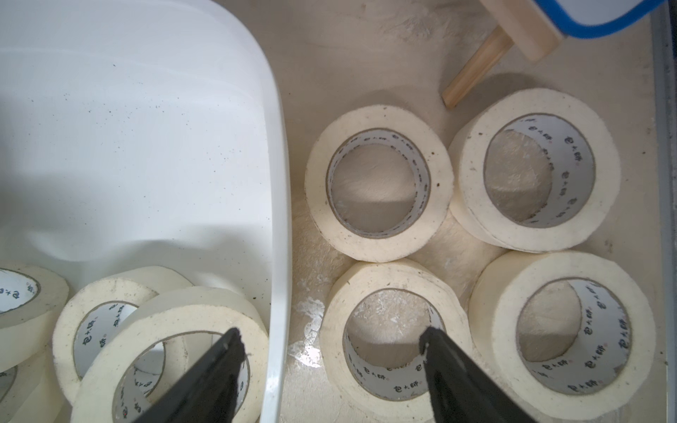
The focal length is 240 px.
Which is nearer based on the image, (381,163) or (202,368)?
(202,368)

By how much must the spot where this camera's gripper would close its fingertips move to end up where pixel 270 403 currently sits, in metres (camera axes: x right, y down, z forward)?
(-0.036, 0.050, 0.038)

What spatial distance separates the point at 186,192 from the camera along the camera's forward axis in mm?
230

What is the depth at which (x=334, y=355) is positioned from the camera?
0.615 ft

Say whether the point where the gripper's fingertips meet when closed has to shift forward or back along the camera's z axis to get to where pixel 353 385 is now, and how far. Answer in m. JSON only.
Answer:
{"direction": "forward", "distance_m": 0.091}

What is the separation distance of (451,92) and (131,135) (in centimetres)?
30.4

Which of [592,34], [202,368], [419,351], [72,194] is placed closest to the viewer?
[202,368]

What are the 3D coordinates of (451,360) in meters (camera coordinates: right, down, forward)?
(0.038, 0.046, 0.077)

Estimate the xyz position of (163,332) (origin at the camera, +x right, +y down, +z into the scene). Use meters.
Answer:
(-0.114, 0.076, 0.158)

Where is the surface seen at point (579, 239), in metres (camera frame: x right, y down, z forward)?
(0.183, 0.021, 0.177)

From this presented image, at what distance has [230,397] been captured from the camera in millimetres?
86

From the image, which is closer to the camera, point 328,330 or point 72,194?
point 328,330

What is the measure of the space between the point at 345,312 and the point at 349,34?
0.234 metres

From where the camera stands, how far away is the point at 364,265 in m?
0.191

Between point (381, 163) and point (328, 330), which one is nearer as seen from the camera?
point (328, 330)

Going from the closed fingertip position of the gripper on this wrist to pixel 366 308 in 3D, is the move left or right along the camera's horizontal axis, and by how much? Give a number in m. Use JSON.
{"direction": "right", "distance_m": 0.029}

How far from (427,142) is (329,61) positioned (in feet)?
0.396

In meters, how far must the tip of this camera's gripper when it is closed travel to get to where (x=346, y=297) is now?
0.093

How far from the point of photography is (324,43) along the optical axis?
22.7 cm

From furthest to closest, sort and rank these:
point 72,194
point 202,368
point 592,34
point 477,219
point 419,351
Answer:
1. point 72,194
2. point 419,351
3. point 477,219
4. point 592,34
5. point 202,368

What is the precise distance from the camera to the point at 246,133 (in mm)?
227

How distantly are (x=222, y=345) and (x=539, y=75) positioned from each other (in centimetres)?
30.4

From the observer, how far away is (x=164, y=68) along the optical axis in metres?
0.199

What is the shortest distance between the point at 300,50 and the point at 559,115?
221 mm

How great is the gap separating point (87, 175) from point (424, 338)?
35.4cm

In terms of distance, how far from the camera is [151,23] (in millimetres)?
157

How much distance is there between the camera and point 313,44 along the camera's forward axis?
0.746 ft
